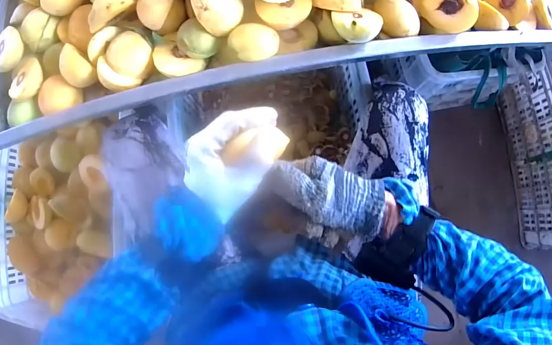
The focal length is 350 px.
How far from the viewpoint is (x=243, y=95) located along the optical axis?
841 millimetres

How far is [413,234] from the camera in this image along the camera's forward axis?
317mm

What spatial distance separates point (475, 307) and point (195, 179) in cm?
30.8

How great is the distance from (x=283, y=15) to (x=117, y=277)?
0.347 m

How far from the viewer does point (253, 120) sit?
0.319 m

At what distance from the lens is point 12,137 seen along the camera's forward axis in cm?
39.8

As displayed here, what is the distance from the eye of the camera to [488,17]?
41.6 centimetres

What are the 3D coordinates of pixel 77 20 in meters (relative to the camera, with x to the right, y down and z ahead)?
(-0.290, -0.222, 0.408)

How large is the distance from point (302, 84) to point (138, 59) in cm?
45.7

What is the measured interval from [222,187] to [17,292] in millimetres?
787

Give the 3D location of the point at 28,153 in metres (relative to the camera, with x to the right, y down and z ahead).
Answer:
(-0.638, -0.045, 0.722)

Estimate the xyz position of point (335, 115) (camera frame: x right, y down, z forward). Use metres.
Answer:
(0.135, -0.129, 0.768)

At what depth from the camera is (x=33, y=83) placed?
401 mm

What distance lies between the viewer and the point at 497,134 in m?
0.875

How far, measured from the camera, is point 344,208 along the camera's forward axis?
324mm

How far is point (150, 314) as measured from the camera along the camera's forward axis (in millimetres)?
292

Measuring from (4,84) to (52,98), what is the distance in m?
0.188

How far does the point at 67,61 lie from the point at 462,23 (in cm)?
55.1
